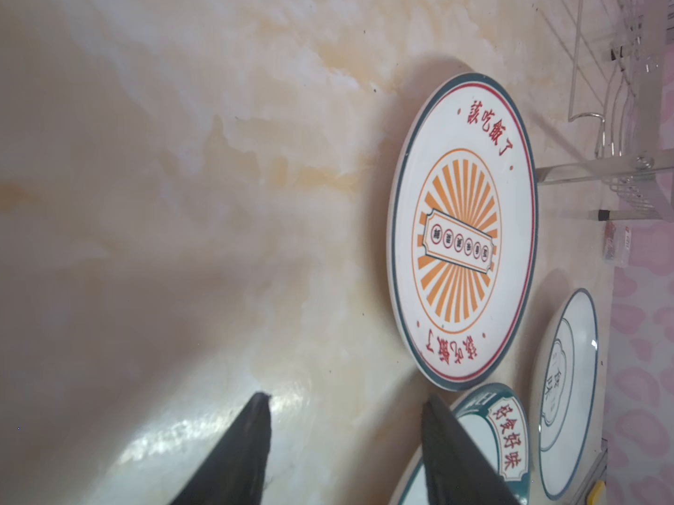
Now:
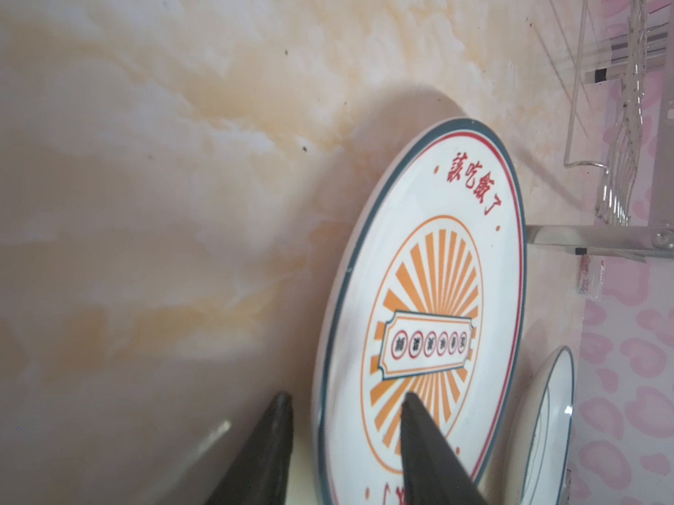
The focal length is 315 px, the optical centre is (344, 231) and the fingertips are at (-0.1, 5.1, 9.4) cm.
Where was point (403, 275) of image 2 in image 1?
[438, 185]
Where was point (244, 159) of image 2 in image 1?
[344, 92]
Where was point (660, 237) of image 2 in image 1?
[639, 160]
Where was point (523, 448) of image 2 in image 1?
[544, 362]
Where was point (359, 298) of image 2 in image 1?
[409, 189]
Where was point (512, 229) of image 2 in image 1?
[523, 169]
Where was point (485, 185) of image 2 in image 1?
[498, 130]
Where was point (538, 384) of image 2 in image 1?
[557, 314]
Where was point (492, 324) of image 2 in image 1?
[509, 247]
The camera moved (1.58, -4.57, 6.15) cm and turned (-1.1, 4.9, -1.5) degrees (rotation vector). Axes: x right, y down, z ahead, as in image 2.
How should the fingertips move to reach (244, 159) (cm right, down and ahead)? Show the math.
Same point in image 1: (344, 92)
Lens distortion: small
Without the rotation = (344, 92) rotated by (1.1, -4.9, 1.5) degrees = (321, 84)
Disparity in x = 321 - 244 = 77 px
Pixels from centre = 321 - 344 = -23 px
Depth = (focal length * move right - pixels from centre * move ahead) / disparity = (315 * 1.58 - (-23) * 6.15) / 77 = (497.7 - (-141.45)) / 77 = 639.15 / 77 = 8.3 cm
Right of the camera = (x - centre x) * depth / focal length = (244 - 344) * 8.3 / 315 = -2.6 cm
Down from the camera = (y - centre y) * depth / focal length = (159 - 231) * 8.3 / 315 = -1.9 cm
From the fingertips = (right, down, depth) - fingertips = (-2.6, -1.9, 8.3) - (-0.1, 5.1, 9.4) = (-2.5, -7.0, -1.1) cm
Between the fingers? no
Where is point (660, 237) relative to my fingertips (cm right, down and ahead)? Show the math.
Same point in image 1: (639, 160)
Lens distortion: small, but non-square pixels can throw off triangulation
Estimated depth ~ 16.1 cm
Right of the camera = (x - centre x) * depth / focal length = (660 - 344) * 16.1 / 315 = 16.2 cm
Down from the camera = (y - centre y) * depth / focal length = (237 - 231) * 16.1 / 315 = 0.3 cm
From the fingertips = (right, down, depth) - fingertips = (16.2, 0.3, 16.1) - (-0.1, 5.1, 9.4) = (16.3, -4.8, 6.7) cm
Between the fingers? no
